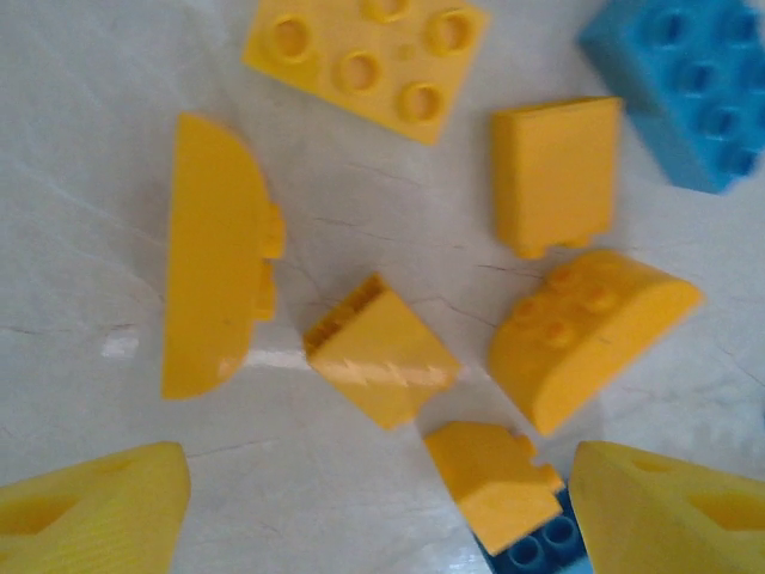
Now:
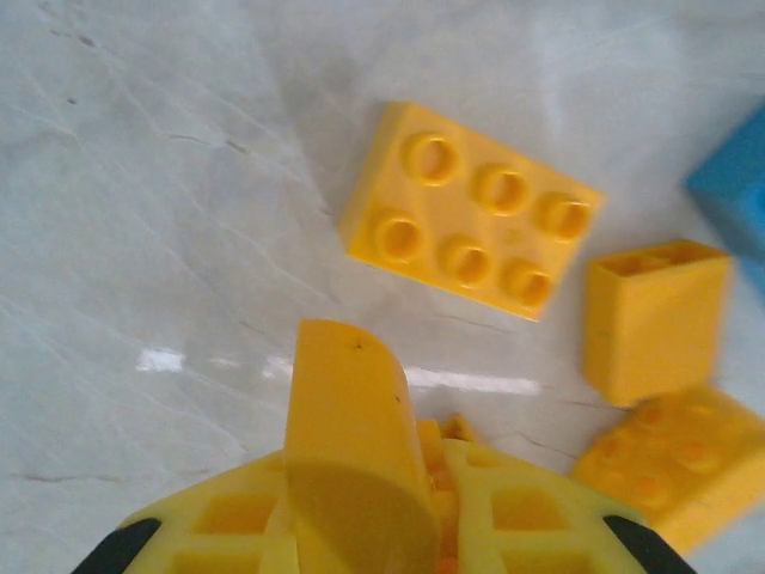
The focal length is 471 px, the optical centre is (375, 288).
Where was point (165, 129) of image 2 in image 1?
out of view
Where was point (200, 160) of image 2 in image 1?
out of view
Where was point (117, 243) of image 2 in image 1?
[17, 63]
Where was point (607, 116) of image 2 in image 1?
out of view
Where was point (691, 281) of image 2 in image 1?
[583, 121]
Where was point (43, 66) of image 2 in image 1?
out of view
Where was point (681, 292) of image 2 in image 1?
[574, 132]
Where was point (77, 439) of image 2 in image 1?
out of view
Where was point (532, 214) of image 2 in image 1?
[421, 31]
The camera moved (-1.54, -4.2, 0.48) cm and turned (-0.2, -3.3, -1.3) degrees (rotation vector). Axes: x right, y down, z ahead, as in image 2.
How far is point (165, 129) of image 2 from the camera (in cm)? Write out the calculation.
Match in image 1: out of view, so can't triangulate
Depth ≈ 9.6 cm
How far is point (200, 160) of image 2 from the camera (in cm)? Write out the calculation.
Match in image 1: out of view, so can't triangulate
Depth ≈ 10.0 cm
